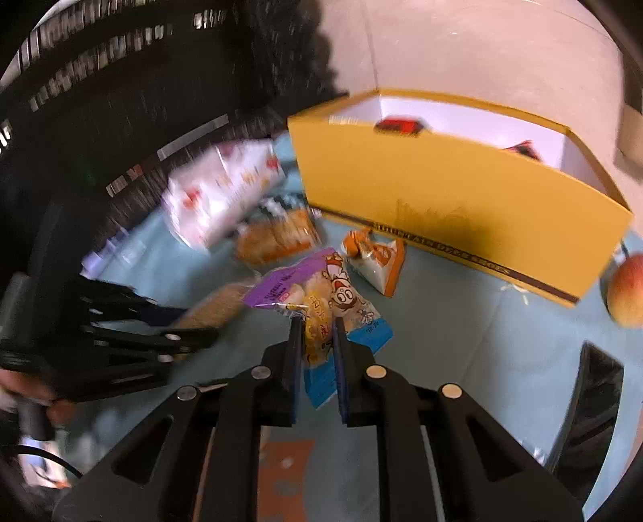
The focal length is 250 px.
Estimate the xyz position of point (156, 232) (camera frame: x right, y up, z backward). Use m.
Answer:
(-0.249, 0.046, -0.317)

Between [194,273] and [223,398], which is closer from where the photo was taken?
[223,398]

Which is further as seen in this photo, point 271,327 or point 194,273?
point 194,273

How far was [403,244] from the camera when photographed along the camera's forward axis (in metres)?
0.233

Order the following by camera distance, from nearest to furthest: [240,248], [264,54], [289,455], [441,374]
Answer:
[289,455] → [441,374] → [240,248] → [264,54]

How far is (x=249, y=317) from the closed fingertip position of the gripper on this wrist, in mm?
111

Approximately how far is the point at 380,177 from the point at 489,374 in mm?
186

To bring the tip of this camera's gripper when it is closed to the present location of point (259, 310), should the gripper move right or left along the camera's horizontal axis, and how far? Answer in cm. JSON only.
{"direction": "left", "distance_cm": 5.6}

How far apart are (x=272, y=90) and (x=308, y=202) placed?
13.07 inches

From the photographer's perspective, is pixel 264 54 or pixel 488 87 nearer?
pixel 488 87

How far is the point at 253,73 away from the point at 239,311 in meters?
0.480

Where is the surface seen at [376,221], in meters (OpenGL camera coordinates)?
(0.059, 0.042, -0.247)

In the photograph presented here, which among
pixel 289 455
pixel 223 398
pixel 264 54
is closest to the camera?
pixel 223 398

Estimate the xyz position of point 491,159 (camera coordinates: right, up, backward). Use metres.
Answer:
(0.118, 0.071, -0.129)

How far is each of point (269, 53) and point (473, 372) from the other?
23.49 inches

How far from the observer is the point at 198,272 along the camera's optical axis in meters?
0.274

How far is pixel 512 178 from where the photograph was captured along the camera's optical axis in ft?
0.414

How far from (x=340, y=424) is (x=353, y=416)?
0.332 ft

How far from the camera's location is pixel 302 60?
352mm

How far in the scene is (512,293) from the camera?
17.7cm

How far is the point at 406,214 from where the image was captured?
0.704 ft

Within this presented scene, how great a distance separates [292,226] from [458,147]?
17.1 centimetres

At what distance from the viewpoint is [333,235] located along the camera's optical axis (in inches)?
10.69

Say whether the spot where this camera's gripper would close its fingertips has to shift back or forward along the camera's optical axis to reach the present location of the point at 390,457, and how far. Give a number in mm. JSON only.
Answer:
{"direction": "back", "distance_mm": 86}

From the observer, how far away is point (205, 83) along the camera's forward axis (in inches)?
13.11

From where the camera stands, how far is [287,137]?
17.92 inches

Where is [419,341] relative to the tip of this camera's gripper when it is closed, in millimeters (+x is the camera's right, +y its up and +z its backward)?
(76, -25, -44)
